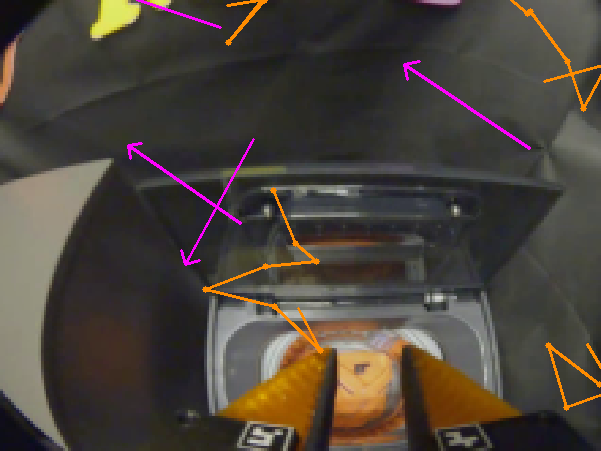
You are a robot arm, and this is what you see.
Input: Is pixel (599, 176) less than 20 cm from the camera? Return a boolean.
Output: false
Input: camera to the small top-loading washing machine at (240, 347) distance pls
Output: 32.0 cm
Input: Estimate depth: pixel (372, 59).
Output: 43.1 cm
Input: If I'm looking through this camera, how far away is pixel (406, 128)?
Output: 56.5 cm
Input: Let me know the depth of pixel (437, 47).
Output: 39.1 cm
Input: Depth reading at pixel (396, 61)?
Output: 43.1 cm
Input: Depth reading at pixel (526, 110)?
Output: 42.4 cm
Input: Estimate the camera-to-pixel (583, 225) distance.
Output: 39.0 cm
